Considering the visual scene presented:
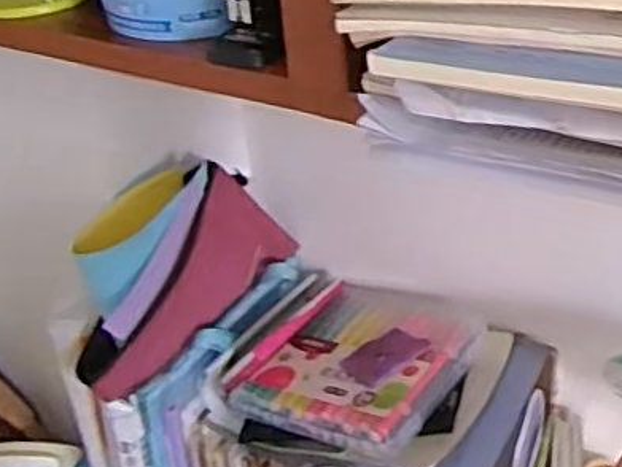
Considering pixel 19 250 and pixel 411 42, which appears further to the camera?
pixel 19 250

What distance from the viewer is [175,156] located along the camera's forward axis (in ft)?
2.922

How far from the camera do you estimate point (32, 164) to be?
1.083m

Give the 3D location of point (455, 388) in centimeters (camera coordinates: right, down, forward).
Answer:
(13.3, 14.2, 81.7)

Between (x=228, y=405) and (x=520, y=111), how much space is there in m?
0.611

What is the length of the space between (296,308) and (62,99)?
36.8cm

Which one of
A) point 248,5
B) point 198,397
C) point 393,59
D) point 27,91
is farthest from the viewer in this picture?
point 27,91

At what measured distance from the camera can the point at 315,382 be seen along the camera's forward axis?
2.765 feet

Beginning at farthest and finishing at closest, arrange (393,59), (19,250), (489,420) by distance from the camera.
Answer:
(19,250), (489,420), (393,59)

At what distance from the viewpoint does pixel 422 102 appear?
1.254 feet

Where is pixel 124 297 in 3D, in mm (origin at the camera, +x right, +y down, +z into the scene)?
(-162, 56, 805)

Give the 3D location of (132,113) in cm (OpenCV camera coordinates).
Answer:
(-21.9, -14.9, 112.3)

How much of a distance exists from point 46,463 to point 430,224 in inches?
19.36

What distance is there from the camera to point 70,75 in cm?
103.1

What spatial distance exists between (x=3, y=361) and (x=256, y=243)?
43.1 centimetres

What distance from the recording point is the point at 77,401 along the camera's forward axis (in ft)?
2.814

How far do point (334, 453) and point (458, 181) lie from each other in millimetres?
350

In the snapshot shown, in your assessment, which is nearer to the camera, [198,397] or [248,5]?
[248,5]

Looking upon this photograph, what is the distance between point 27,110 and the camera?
40.62 inches

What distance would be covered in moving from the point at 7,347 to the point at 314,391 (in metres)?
0.508

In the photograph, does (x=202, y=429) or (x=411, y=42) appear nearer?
(x=411, y=42)

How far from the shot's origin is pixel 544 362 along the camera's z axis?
83.7 cm

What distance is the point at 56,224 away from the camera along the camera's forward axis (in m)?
1.131
